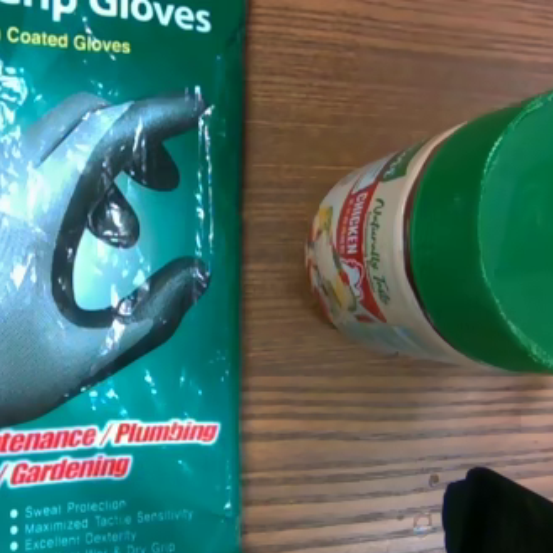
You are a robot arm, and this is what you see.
to point at the green-lidded jar located at (510, 236) how must the gripper move in left right and up down
In cm, please. Count right and up as positive.

6.7, 3.4

Is the green glove pack located at (12, 288) on the gripper's line, within 2.3 cm?

No.

